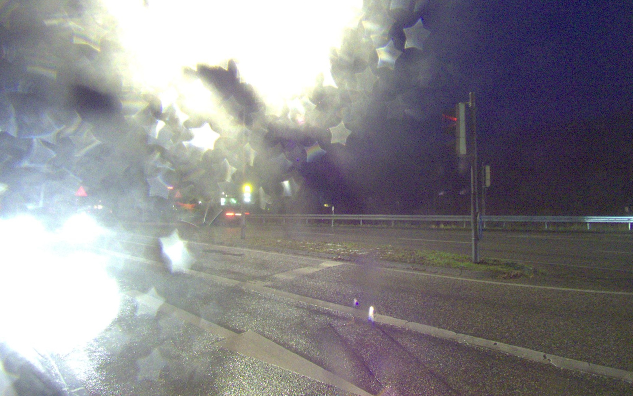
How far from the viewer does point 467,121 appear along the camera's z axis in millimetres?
7210

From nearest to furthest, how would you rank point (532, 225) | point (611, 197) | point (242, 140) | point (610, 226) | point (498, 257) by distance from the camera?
point (498, 257)
point (242, 140)
point (610, 226)
point (532, 225)
point (611, 197)

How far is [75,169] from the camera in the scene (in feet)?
83.9

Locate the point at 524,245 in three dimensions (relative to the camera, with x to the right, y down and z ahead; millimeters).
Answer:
(6594, 1471, 10186)

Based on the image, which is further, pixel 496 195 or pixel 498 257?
pixel 496 195

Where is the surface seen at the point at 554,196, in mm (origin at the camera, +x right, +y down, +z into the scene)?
(18368, 7, 24927)

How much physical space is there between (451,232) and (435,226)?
309cm

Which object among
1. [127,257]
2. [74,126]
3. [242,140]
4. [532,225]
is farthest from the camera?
[74,126]

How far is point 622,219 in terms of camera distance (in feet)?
55.3

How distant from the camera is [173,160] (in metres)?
32.0

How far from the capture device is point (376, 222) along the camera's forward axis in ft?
76.7

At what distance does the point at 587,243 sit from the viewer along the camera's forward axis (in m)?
10.5

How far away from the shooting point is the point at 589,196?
22.2 metres

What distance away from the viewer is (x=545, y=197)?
69.1 ft

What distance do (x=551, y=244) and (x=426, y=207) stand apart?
13924 mm

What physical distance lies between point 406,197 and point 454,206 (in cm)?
339

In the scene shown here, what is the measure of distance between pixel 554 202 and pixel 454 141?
23.9 metres

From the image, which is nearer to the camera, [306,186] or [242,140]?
[242,140]

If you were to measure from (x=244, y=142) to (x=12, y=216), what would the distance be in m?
7.44

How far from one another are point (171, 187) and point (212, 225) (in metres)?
12.3

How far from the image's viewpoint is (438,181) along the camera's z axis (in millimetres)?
22727

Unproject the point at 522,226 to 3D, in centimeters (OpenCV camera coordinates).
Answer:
(1155, 156, 1803)

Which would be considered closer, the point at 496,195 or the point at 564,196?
the point at 564,196
